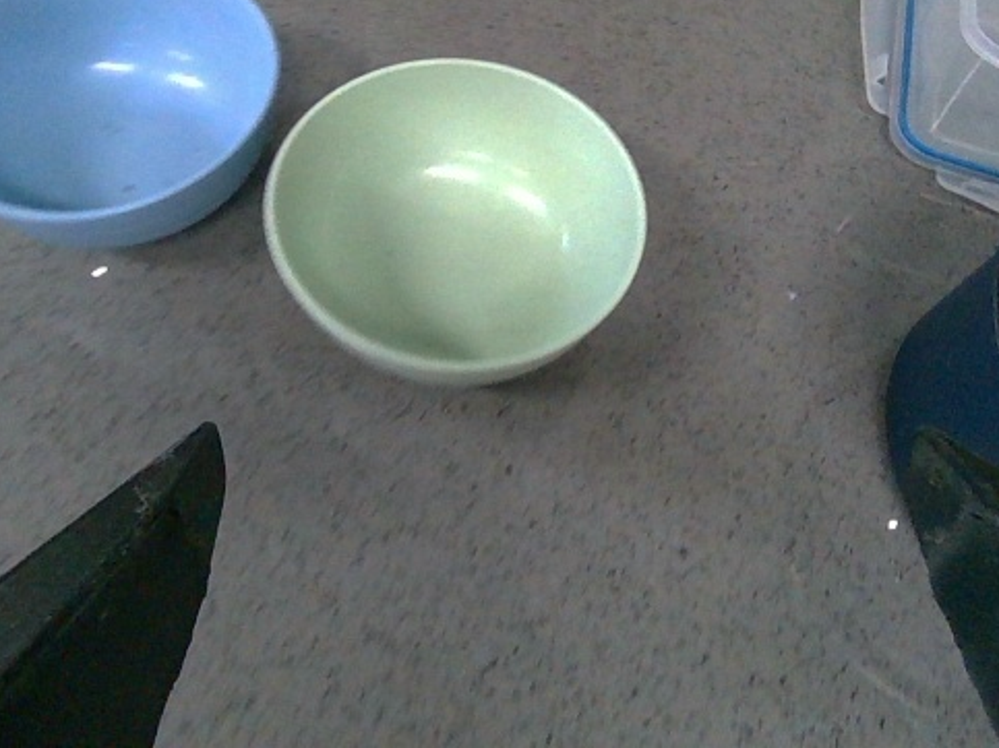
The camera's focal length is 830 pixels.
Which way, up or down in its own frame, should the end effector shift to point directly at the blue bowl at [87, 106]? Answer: In the gripper's frame, the vertical direction toward the blue bowl at [87, 106] is down.
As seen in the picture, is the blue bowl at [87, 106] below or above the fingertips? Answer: In the picture, the blue bowl at [87, 106] is above the fingertips.
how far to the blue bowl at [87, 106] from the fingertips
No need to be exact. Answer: The gap from the gripper tips to the blue bowl at [87, 106] is around 32 cm.
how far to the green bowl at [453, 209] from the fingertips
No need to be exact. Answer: The gap from the gripper tips to the green bowl at [453, 209] is around 26 cm.
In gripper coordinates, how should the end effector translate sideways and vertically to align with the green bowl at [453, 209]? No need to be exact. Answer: In the end effector's frame, pointing the fingers straight at the green bowl at [453, 209] calls for a shift of 2 cm left and 9 cm down.
